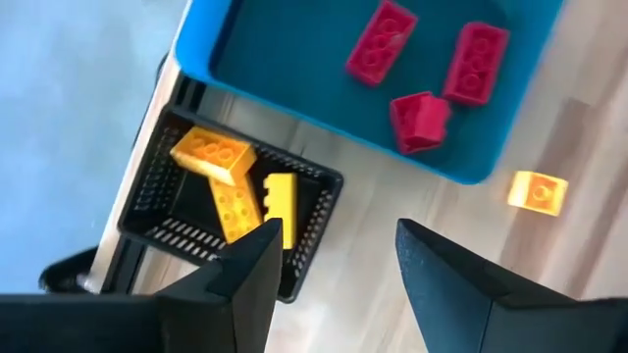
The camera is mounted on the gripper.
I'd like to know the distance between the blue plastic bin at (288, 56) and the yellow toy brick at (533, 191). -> 10.0 in
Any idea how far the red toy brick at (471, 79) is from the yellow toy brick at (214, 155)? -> 9.2 in
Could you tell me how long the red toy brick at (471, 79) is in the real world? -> 2.7 in
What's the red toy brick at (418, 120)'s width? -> 2.0 in
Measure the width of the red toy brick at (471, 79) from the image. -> 1.5 in
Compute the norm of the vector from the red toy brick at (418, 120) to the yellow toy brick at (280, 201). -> 5.2 in
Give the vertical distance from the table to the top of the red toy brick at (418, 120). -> 2.1 in
